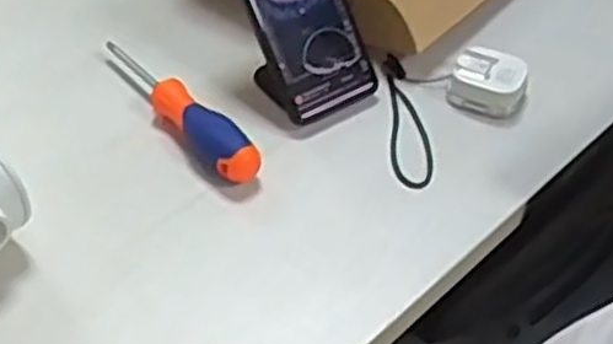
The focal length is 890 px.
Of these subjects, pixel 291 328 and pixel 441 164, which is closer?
pixel 291 328

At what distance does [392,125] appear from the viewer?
64.9 centimetres

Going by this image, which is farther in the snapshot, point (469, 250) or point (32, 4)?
point (32, 4)

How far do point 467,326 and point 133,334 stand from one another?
32.6 cm

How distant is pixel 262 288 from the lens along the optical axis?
0.559m

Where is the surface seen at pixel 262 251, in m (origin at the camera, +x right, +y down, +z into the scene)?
(-0.029, 0.051, 0.577)

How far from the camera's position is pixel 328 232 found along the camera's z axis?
1.931 feet

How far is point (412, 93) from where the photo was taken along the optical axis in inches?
26.49

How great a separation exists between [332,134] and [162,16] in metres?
0.197

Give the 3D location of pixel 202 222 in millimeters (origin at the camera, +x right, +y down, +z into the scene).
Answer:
(-69, 34, 589)

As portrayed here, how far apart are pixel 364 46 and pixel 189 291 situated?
0.242 meters

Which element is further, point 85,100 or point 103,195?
point 85,100

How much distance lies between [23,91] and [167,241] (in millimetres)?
215

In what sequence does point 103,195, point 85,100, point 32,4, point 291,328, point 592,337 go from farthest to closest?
1. point 32,4
2. point 85,100
3. point 103,195
4. point 291,328
5. point 592,337

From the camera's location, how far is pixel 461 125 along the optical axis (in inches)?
25.68

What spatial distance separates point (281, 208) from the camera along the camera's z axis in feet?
1.956

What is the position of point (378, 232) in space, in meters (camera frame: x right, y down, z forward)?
(0.048, 0.040, 0.593)

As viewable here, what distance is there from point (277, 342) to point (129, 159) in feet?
0.599

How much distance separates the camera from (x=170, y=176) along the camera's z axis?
2.031 ft

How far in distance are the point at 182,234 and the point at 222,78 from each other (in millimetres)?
159

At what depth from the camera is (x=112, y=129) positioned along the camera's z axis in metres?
0.653

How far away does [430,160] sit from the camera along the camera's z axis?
24.19 inches

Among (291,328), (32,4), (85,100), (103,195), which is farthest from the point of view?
(32,4)
